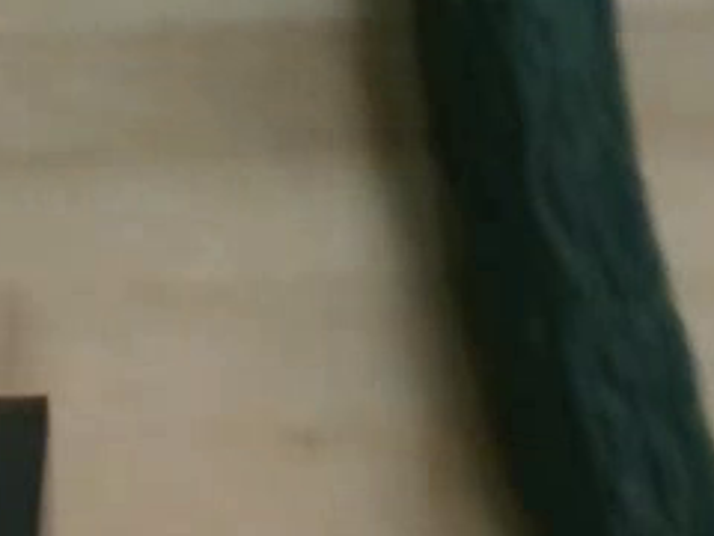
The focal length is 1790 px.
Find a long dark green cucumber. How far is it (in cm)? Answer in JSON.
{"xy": [575, 337], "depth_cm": 29.2}
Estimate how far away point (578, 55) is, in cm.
29.8
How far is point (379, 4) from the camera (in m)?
0.335
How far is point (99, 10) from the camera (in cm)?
33.8
